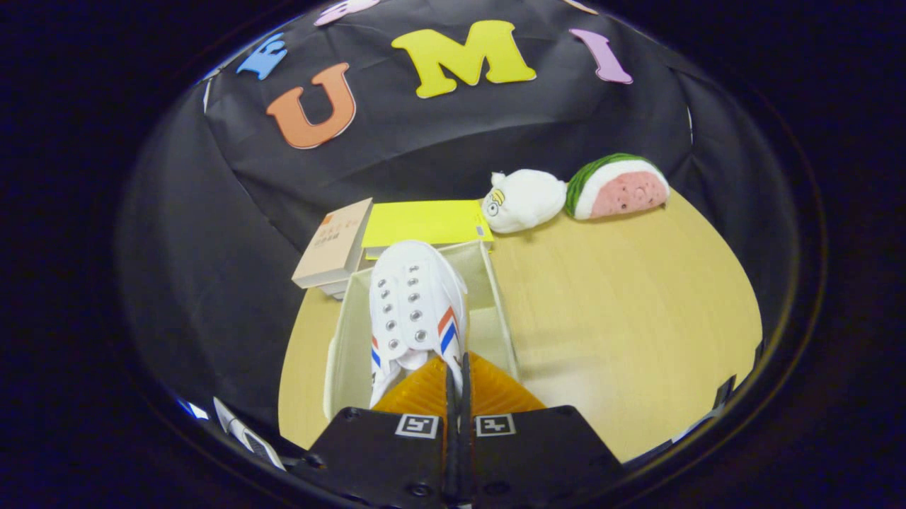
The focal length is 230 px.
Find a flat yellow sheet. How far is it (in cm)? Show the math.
Location: (425, 220)
Edges: (365, 233), (483, 219)
Apparent size = sqrt((483 - 365)**2 + (233 - 219)**2) = 119 px
Physical size ~ 25.2 cm
Distance = focal length * physical size / apparent size = 230 * 25.2 / 119 = 48.7 cm
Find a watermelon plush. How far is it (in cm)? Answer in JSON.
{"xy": [619, 185], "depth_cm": 37.2}
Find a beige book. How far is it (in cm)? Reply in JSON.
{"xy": [333, 244], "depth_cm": 42.2}
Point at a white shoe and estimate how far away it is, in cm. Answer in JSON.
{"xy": [414, 310], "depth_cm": 14.8}
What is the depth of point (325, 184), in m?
0.595
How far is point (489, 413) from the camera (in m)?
0.076
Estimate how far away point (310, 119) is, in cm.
41.7
